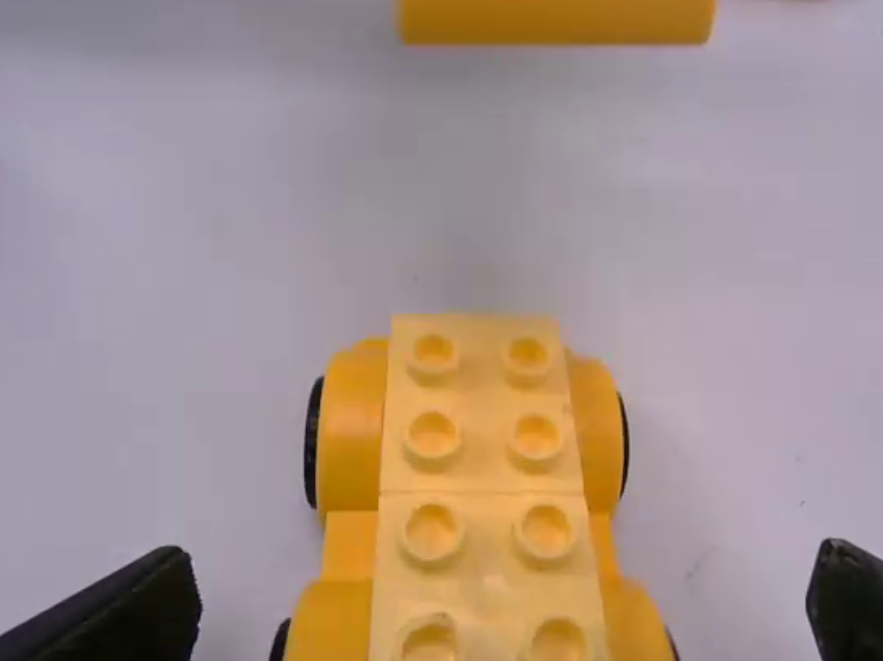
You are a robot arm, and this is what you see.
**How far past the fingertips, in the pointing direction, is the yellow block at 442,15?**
0.9 inches

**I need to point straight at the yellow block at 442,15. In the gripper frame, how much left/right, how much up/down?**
0.3 inches left, then 3.0 inches up

